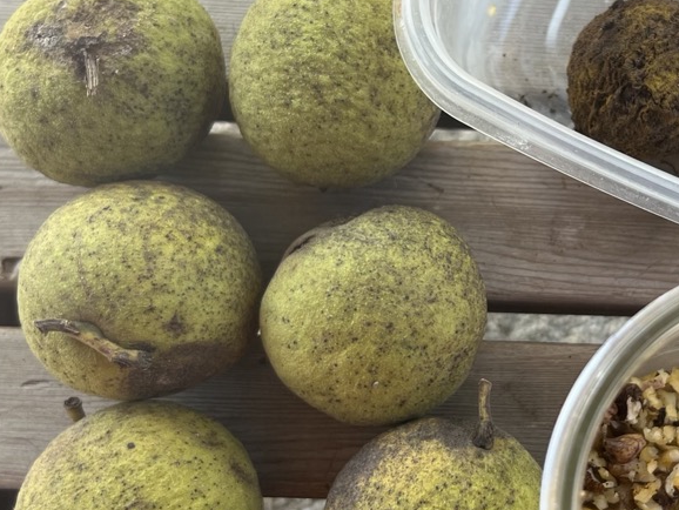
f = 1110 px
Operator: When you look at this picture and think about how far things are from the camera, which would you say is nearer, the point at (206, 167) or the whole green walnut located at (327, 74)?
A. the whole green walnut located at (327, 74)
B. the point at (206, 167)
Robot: A.
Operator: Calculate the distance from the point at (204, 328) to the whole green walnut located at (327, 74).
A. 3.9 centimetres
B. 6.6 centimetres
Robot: B.
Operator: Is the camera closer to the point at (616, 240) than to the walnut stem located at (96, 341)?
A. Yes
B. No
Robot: B.
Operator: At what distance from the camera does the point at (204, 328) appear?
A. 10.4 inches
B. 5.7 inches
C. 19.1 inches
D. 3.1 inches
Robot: A.
